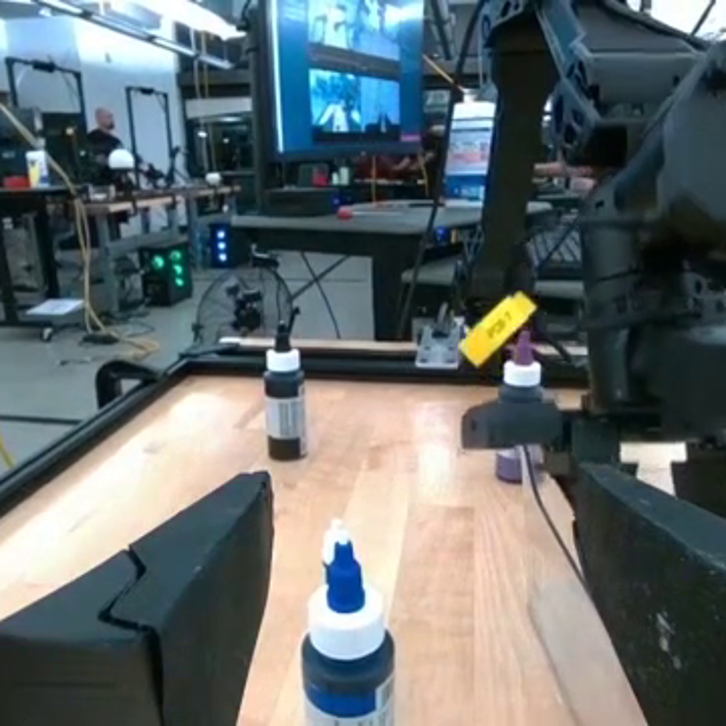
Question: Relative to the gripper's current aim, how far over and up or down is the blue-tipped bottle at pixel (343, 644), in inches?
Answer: Left 0.6 inches; down 4.4 inches.

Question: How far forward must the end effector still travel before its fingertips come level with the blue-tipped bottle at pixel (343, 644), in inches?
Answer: Approx. 3.3 inches.

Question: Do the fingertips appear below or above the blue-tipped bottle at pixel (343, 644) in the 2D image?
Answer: Above.

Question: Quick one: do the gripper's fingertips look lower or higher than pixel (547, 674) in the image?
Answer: Higher.

